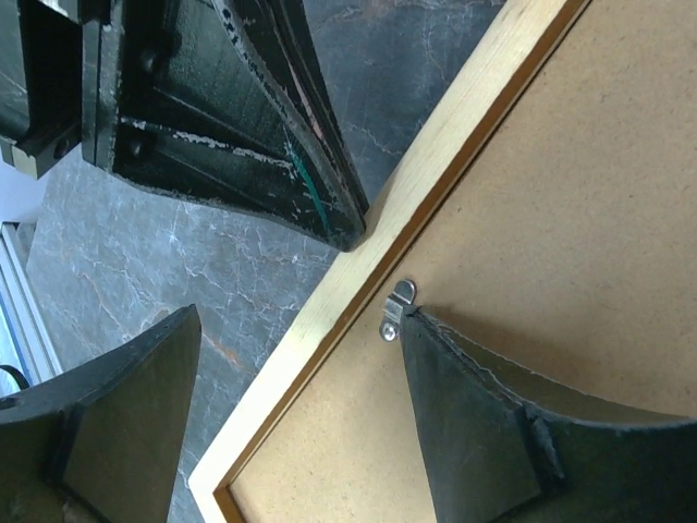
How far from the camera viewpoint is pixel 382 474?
16.2 cm

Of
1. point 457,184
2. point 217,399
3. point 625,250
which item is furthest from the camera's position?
point 217,399

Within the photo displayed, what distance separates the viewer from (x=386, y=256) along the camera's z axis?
0.15m

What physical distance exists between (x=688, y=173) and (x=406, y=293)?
0.257 ft

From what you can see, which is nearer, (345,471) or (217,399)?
(345,471)

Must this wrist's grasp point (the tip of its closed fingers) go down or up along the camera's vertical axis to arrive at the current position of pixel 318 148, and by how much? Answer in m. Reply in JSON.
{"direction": "up", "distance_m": 0.048}

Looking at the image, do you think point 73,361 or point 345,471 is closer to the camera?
point 345,471

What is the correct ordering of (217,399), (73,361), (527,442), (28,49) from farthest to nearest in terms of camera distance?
(73,361) → (217,399) → (28,49) → (527,442)

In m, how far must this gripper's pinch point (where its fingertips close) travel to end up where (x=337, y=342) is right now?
0.03

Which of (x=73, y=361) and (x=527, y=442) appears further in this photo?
(x=73, y=361)

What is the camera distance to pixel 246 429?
0.630 ft

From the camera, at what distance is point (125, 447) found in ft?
0.27

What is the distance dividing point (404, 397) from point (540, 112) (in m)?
0.10

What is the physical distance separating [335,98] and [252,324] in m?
0.11

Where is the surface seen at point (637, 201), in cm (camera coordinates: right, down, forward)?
(6.9, -1.4, 11.9)

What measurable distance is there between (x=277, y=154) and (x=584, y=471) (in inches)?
4.16

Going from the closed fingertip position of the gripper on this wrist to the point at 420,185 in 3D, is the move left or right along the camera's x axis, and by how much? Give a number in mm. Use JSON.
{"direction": "right", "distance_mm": 37}

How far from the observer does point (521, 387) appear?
0.281ft

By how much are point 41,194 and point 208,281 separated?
367 millimetres

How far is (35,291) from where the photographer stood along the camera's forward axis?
16.11 inches

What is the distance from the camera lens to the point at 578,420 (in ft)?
0.21

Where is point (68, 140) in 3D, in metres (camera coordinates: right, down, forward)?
(-0.076, -0.033, 0.120)

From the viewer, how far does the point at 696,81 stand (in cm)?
11.2

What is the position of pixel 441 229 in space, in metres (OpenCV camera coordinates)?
(0.029, -0.010, 0.150)

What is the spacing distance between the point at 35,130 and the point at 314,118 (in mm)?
72

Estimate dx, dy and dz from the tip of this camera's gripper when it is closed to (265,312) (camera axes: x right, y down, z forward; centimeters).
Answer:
(-2.3, 0.6, 6.6)

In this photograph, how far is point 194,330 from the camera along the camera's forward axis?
5.29 inches
